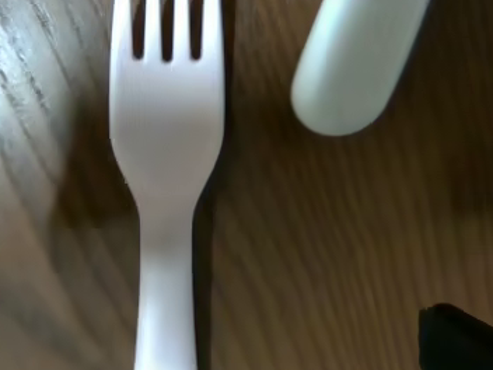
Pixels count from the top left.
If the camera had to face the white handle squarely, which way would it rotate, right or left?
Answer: Right
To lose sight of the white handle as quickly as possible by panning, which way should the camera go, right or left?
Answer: Left
